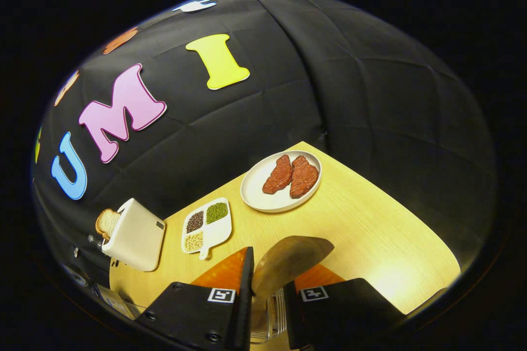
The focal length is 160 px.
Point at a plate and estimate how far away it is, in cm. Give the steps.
Position in the image: (251, 198)
Endpoints: (241, 195), (322, 168)
Apparent size = sqrt((322 - 241)^2 + (195 - 168)^2) = 85 px
Physical size: about 19.4 cm
Depth = focal length * physical size / apparent size = 160 * 19.4 / 85 = 36.5 cm
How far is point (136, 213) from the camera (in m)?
0.333
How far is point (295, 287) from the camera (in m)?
0.069
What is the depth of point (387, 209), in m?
0.188
